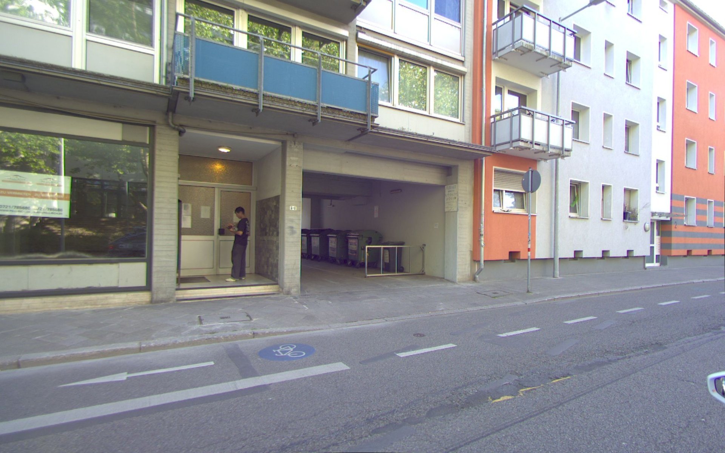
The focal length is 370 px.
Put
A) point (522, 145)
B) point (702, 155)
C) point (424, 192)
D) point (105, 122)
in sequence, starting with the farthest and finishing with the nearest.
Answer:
point (702, 155)
point (424, 192)
point (522, 145)
point (105, 122)

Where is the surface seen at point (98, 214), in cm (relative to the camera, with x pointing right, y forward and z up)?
(-1298, 1811, 67)

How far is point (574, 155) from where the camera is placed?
13.8 metres

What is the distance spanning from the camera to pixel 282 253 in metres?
8.39

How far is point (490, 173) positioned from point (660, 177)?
11636 millimetres

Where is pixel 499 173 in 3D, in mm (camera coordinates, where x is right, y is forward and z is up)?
(4403, 12177, 1771)

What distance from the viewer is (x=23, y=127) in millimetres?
6165

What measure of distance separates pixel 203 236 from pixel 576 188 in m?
13.4

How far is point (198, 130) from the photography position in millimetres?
7694

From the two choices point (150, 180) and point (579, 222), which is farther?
point (579, 222)

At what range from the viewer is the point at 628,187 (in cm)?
1626

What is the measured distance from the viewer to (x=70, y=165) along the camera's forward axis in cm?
1229

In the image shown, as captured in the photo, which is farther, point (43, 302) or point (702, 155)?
point (702, 155)

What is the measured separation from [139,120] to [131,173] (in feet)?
16.1

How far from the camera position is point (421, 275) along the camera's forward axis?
11.6 m

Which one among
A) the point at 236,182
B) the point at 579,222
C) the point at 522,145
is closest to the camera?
the point at 236,182

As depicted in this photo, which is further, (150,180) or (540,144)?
(540,144)

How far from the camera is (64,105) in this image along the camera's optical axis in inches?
254

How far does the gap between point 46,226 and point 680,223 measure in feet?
97.6

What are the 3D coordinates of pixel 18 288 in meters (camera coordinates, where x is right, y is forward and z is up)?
(-5.76, 6.17, -0.96)

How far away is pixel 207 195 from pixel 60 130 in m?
3.67

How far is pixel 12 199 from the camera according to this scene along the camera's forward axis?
618cm

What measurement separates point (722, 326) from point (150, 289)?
1027cm
